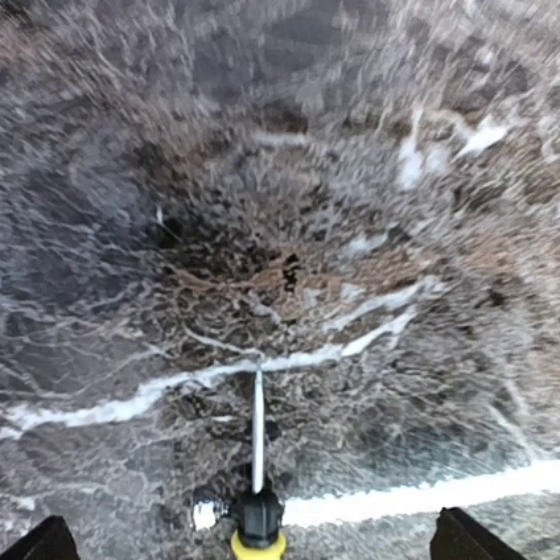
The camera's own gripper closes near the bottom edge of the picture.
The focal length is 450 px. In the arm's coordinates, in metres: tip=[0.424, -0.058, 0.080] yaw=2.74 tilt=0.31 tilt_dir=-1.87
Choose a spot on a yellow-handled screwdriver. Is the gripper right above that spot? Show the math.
Yellow-handled screwdriver: pixel (258, 539)
Spot straight below the gripper: (259, 459)
Offset right in the picture ≈ 0.000 m
Offset up in the picture ≈ -0.030 m
Picture right, in the arm's axes = (cos(yaw), sin(yaw)) = (cos(2.74), sin(2.74)) = (-0.920, 0.391)
Picture up, in the arm's axes = (-sin(yaw), cos(yaw)) = (-0.391, -0.920)
Move = offset right · picture right + offset up · picture up = 0.000 · (-0.920, 0.391) + (-0.030) · (-0.391, -0.920) = (0.012, 0.028) m
New position = tip + move = (0.424, -0.058) + (0.012, 0.028) = (0.436, -0.030) m
Length of the move = √(0.012² + 0.028²) = 0.030 m
Lined up (within 0.02 m)? 0.030 ≥ 0.02, so no
